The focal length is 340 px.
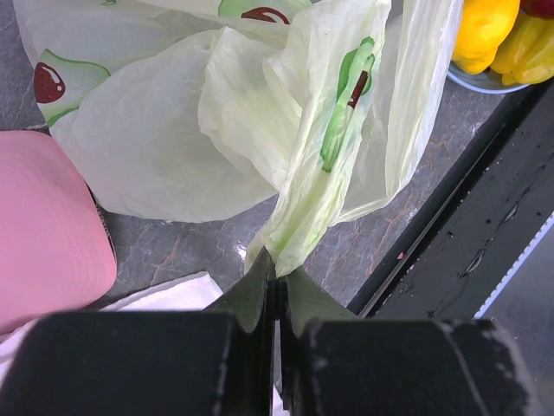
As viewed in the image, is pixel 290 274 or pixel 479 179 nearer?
pixel 290 274

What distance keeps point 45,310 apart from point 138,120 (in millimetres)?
174

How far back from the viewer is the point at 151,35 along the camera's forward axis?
21.5cm

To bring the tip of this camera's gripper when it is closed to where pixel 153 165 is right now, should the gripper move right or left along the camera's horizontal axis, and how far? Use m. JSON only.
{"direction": "left", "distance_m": 0.079}

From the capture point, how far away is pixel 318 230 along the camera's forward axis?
0.112 meters

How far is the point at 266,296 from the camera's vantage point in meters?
0.092

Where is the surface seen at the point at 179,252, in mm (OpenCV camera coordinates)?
(-90, 38, 298)

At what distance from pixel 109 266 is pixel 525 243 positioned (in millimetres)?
442

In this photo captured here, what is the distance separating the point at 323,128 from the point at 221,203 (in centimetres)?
12.5

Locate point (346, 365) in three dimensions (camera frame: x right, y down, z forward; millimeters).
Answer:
(6, 14, 31)

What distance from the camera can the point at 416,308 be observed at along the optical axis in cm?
37.8

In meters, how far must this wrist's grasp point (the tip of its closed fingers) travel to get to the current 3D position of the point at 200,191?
0.088

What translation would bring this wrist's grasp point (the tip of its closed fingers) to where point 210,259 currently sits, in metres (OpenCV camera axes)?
(-0.063, 0.027, 0.158)

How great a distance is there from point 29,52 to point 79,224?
0.113 m

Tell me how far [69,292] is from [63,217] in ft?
0.219

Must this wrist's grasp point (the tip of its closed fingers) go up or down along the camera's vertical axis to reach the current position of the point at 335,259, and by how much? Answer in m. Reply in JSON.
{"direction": "down", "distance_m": 0.032}

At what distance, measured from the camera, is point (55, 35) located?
0.682 feet

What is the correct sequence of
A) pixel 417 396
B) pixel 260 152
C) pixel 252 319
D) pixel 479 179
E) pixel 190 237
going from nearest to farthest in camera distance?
pixel 417 396, pixel 252 319, pixel 260 152, pixel 190 237, pixel 479 179

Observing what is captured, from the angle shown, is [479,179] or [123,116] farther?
[479,179]

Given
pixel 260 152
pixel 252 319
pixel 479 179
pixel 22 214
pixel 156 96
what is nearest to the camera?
pixel 252 319

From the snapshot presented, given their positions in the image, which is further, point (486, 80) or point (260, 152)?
point (486, 80)

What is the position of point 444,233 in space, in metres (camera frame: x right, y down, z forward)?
(0.178, 0.027, 0.370)

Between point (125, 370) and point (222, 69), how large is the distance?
14.6 cm

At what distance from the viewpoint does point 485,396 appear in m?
0.029

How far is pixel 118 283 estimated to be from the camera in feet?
0.951

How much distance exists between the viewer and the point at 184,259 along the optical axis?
30.1 cm

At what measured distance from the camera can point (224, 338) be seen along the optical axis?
1.31 inches
